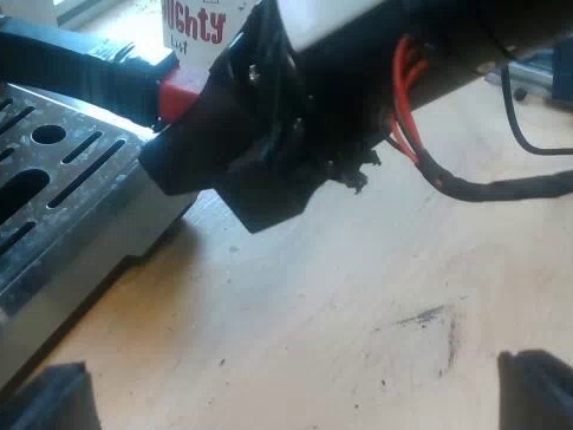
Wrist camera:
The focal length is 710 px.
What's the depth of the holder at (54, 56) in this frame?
11.1 inches.

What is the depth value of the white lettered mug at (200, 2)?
21.1 inches.

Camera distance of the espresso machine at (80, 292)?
14.4 inches.

